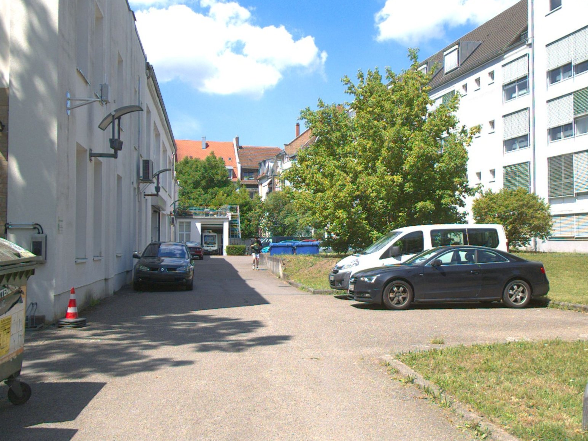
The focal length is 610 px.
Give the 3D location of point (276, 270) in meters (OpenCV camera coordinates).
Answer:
(-0.77, 2.13, 27.54)

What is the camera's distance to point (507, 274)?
13486mm

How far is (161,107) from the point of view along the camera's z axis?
3327 cm

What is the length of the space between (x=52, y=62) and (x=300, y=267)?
617 inches

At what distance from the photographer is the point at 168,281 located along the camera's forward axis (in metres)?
18.1

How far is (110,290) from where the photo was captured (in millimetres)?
15961

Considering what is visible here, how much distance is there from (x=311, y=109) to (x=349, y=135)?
199cm

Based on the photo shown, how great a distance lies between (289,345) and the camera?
860cm

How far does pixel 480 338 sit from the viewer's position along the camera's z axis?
9056 mm

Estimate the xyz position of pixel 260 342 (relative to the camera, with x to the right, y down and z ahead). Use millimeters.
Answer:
(-468, 1656, 8754)

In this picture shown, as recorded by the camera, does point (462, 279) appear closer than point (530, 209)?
Yes

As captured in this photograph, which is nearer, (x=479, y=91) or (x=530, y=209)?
(x=530, y=209)

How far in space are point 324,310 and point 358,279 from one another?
39.3 inches

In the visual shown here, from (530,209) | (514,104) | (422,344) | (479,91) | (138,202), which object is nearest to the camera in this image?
(422,344)

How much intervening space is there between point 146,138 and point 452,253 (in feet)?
53.5

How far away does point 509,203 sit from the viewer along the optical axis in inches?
1183

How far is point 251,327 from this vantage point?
10549 mm

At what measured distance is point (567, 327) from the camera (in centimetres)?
1018

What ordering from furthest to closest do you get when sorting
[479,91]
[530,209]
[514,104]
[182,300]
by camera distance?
1. [479,91]
2. [514,104]
3. [530,209]
4. [182,300]

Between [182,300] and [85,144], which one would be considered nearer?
[85,144]

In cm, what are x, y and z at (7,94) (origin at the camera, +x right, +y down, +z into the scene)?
(-492, -206, 1068)

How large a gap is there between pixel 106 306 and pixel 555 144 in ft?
91.5

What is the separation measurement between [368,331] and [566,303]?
20.8ft
